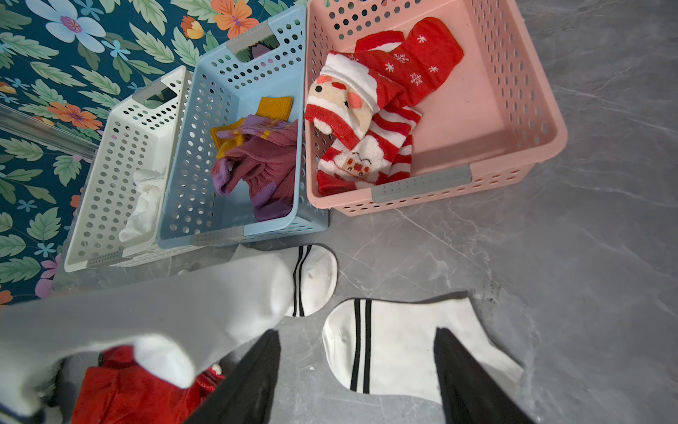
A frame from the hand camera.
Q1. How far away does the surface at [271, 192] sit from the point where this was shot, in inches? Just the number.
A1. 13.1

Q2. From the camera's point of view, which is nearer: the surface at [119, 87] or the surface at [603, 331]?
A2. surface at [603, 331]

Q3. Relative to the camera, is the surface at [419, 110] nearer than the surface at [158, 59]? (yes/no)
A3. yes

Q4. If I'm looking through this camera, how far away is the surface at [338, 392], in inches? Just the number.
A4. 9.8

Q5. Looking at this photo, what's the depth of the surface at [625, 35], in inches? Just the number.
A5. 9.7

